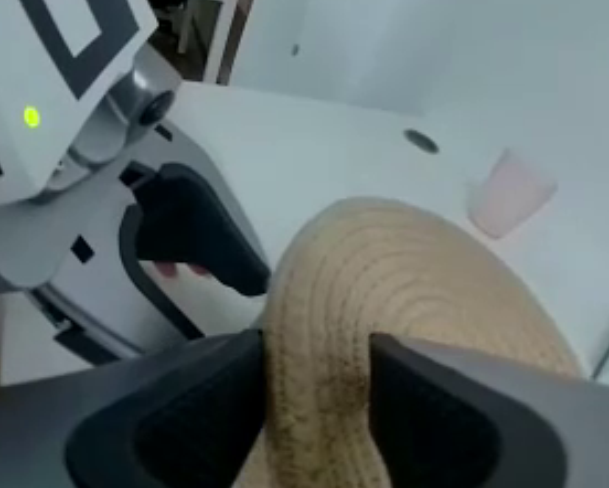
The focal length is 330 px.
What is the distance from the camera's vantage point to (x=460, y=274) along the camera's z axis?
153mm

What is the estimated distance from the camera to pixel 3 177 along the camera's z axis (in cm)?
5.3

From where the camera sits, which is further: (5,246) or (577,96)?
(577,96)

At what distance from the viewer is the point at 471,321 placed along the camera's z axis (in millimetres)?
144

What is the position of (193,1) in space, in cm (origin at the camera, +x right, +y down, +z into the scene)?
(-85.0, -174.7, 196.3)

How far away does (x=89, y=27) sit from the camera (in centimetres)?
6.8

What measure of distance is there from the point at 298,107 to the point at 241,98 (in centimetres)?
8.7

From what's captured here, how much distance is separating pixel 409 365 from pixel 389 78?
2.416 feet

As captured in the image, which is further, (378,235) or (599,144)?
(599,144)

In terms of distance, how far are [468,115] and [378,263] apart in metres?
0.53

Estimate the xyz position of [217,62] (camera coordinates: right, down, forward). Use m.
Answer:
(-0.394, -0.783, 1.294)

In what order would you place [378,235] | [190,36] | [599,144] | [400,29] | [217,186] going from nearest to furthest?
1. [378,235]
2. [217,186]
3. [599,144]
4. [400,29]
5. [190,36]

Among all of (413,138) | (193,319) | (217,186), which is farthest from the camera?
(413,138)

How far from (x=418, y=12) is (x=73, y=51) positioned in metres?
0.74

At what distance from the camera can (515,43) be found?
426 millimetres

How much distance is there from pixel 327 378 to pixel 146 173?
11.0 centimetres

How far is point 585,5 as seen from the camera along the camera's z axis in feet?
1.03

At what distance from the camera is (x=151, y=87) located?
10.2cm

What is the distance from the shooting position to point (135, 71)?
0.10 m

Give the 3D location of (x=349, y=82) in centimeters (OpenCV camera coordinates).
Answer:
(11.7, -40.9, 77.8)

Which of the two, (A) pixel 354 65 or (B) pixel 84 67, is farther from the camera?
(A) pixel 354 65

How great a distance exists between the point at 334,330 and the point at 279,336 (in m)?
0.02

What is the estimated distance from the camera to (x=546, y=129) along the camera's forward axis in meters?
0.42
